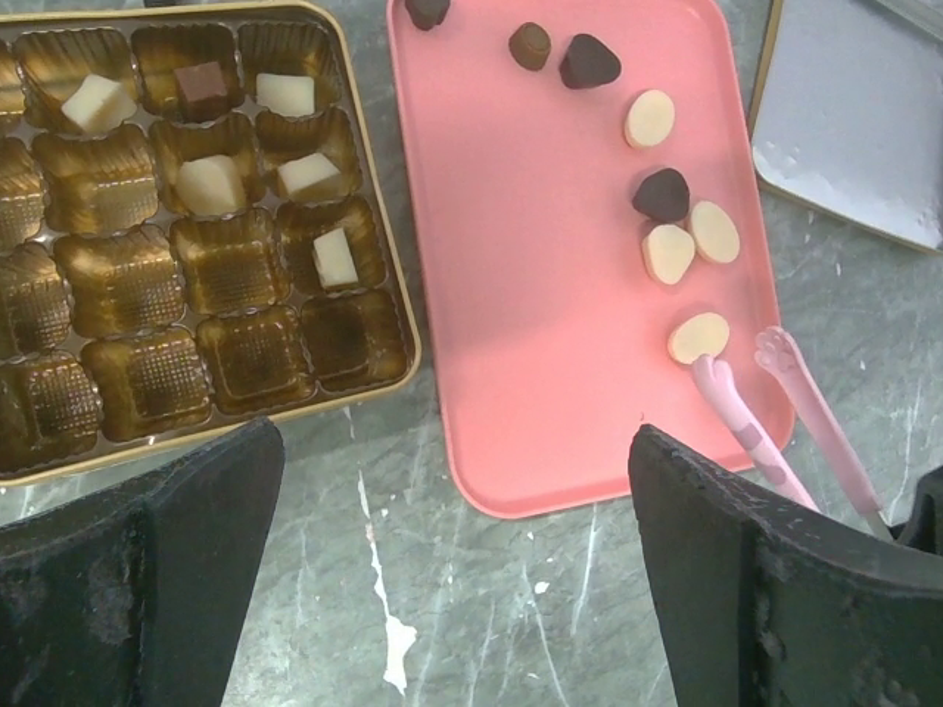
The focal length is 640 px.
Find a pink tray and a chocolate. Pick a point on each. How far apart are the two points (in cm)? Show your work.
Pink tray: at (551, 315), depth ≈ 36.3 cm
Chocolate: at (591, 65), depth ≈ 36.8 cm
Offset in the image plane ≈ 14.8 cm
Depth offset = 36.8 - 36.3 = 0.5 cm
Distance = sqrt(offset in the image plane^2 + depth offset^2) = sqrt(14.8^2 + 0.5^2) = 14.8 cm
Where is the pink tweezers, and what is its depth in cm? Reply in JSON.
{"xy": [712, 371], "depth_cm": 38.1}
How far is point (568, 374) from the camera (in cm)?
36.2
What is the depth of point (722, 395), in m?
0.384
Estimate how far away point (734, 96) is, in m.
0.402
